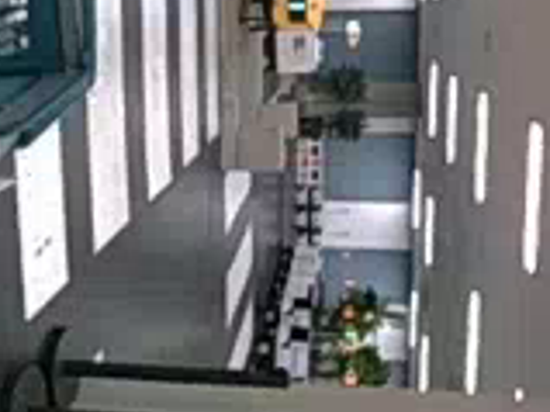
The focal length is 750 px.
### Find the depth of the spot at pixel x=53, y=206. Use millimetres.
About 2777 mm.

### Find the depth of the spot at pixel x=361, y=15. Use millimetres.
About 12898 mm.

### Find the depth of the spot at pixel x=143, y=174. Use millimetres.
About 4020 mm.

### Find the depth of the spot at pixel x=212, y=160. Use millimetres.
About 6132 mm.

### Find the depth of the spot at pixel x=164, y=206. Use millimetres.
About 4542 mm.

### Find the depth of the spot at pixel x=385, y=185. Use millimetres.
About 13188 mm.

